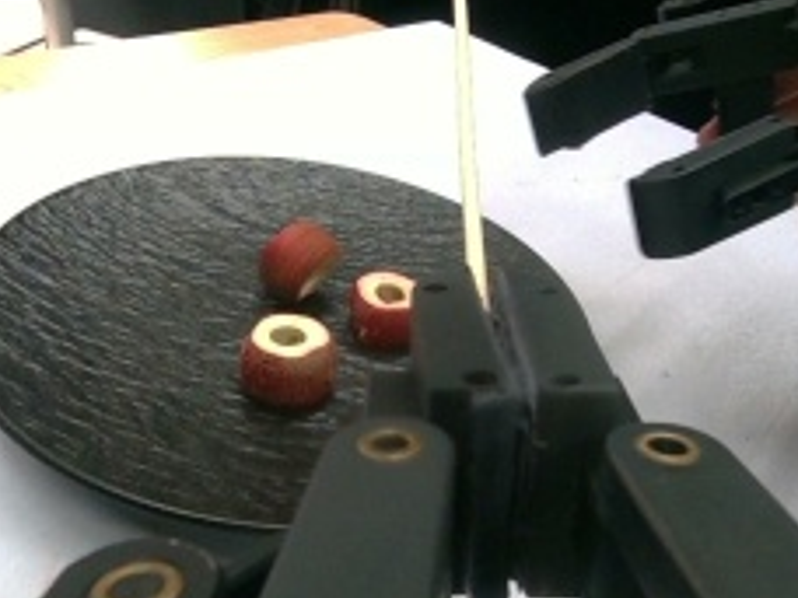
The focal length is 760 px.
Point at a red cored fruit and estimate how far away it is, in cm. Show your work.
Location: (288, 361)
Edges: (243, 363), (334, 363)
Size in pixels = 334 − 243 = 91 px
Real size ≈ 2.8 cm
Distance = focal length × real size ÷ size in pixels = 760 × 2.8 ÷ 91 = 23.4 cm
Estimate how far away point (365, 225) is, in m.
0.321
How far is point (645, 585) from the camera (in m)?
0.070
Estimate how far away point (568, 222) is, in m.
0.398
